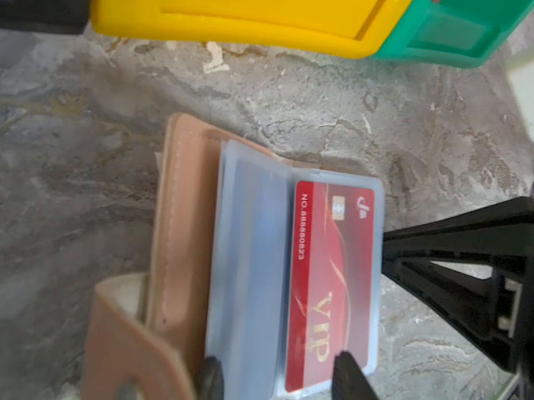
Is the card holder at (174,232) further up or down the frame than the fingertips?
up

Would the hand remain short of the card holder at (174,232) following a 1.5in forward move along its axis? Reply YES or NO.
NO

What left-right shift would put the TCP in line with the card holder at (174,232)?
29mm to the left

